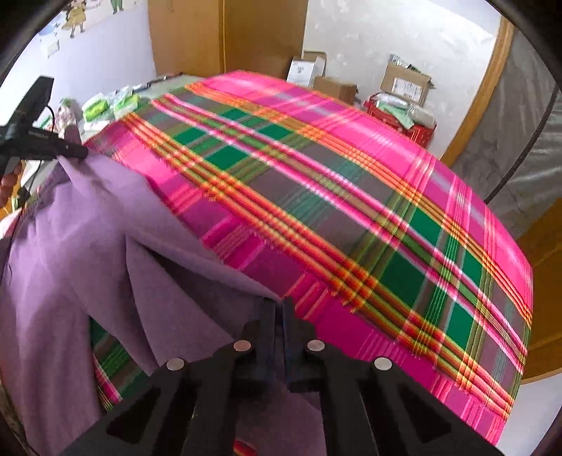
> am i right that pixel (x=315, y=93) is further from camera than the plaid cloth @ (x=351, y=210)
Yep.
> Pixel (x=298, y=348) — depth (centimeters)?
Roughly 8.0 cm.
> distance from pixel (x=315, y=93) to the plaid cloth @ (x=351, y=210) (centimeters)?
Roughly 28.8 cm.
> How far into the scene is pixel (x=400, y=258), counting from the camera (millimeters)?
Roughly 165 mm.
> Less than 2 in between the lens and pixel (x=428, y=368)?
Nope.
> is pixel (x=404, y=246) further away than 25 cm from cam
Nope.
